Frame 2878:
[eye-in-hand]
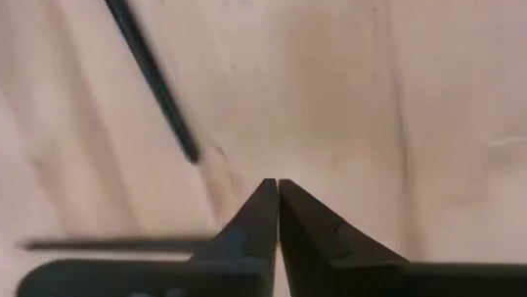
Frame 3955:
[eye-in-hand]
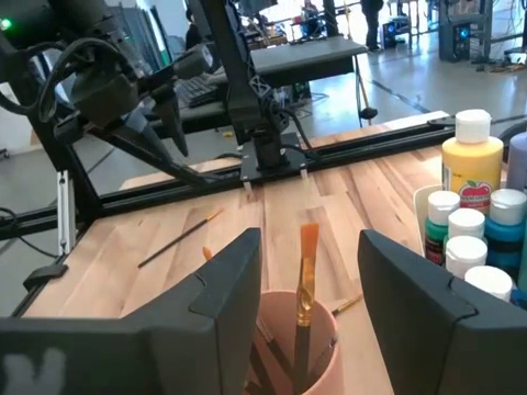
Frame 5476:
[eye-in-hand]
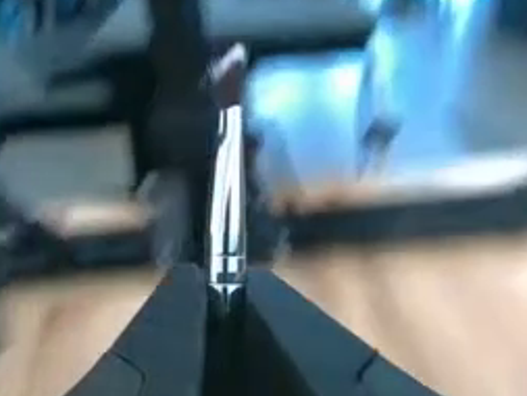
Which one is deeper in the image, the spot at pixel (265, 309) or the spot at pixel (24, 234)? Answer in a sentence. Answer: Of the pair the spot at pixel (24, 234) and the spot at pixel (265, 309), the one farther out is the spot at pixel (24, 234).
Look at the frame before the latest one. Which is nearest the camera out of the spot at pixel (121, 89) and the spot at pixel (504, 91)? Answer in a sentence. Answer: When the spot at pixel (121, 89) and the spot at pixel (504, 91) are compared by distance to the camera, the closer is the spot at pixel (121, 89).
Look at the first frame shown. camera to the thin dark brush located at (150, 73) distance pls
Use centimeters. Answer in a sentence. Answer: The camera is separated from the thin dark brush located at (150, 73) by 13.8 centimetres.
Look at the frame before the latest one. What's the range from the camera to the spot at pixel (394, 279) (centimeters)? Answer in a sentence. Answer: The camera is separated from the spot at pixel (394, 279) by 7.9 centimetres.
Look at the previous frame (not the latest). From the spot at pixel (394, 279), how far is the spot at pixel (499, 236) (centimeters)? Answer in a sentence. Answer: The actual distance between the spot at pixel (394, 279) and the spot at pixel (499, 236) is close to 28.1 centimetres.
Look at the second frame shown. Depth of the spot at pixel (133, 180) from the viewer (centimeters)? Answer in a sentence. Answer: In camera coordinates, the spot at pixel (133, 180) has a depth of 83.1 centimetres.
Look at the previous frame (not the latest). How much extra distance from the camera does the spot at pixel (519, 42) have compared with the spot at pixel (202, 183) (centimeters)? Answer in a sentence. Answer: From the viewpoint, the spot at pixel (519, 42) is farther than the spot at pixel (202, 183) by approximately 324.0 centimetres.
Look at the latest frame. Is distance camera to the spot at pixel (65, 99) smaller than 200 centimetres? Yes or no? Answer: Yes
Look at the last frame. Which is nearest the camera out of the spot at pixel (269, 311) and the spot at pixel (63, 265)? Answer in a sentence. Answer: Out of the spot at pixel (269, 311) and the spot at pixel (63, 265), closest to the camera is the spot at pixel (269, 311).
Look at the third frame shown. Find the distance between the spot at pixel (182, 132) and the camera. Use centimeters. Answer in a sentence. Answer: The distance from the camera to the spot at pixel (182, 132) is 58.6 centimetres.
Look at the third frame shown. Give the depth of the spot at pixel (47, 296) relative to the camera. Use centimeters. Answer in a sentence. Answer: The spot at pixel (47, 296) is at a depth of 60.0 centimetres.
